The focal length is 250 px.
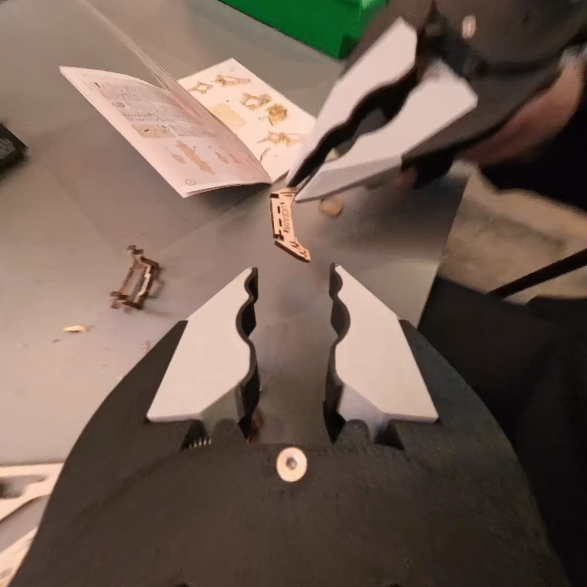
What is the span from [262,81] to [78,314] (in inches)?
11.39

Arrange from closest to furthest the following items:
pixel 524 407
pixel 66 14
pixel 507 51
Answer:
pixel 507 51 → pixel 524 407 → pixel 66 14

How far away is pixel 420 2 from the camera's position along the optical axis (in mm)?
130

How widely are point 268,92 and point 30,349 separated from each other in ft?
1.00

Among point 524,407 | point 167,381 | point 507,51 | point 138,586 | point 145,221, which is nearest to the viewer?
point 138,586

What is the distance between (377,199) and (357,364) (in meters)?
0.19

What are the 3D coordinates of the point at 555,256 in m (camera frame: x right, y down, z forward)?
(1.128, -0.157, 1.058)

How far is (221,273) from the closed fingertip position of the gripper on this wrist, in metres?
0.07

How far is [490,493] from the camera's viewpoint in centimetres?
4.8

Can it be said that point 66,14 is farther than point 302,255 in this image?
Yes

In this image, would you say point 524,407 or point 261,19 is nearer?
point 524,407

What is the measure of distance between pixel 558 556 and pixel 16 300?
0.33 metres

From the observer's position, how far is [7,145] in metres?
0.20

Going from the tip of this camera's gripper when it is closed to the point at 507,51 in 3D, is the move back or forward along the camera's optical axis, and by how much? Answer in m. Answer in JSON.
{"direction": "back", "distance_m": 0.038}

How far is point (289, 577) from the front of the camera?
3.7cm

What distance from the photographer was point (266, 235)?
201 mm

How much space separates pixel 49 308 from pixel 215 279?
111 millimetres

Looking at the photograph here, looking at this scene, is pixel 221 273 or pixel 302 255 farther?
pixel 221 273

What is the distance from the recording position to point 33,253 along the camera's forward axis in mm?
181

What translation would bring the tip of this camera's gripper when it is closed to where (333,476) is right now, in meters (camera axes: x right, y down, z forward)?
(0.008, 0.051, -0.104)

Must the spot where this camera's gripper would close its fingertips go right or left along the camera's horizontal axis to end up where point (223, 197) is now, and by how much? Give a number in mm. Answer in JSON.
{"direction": "left", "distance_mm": 61}

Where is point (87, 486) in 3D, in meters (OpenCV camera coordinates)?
(-0.041, 0.039, 0.049)

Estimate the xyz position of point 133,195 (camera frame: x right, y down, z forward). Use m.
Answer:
(-0.134, -0.082, 0.206)

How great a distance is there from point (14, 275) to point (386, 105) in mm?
275

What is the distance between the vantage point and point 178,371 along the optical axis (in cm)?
7.3

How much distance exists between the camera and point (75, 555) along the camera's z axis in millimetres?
39

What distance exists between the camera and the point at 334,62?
292 millimetres
